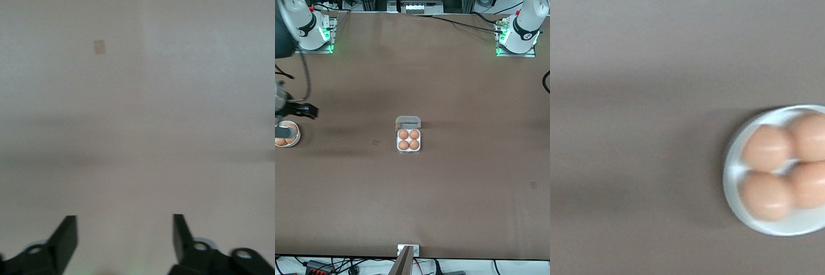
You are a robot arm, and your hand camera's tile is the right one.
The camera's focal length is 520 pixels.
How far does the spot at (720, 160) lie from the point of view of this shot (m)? about 0.506 metres
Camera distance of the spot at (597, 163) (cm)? about 48.2 centimetres
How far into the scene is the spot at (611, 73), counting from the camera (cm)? about 46.5 centimetres
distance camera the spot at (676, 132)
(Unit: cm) about 49.0 centimetres
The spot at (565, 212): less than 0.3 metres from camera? no
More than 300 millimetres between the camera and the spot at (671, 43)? yes
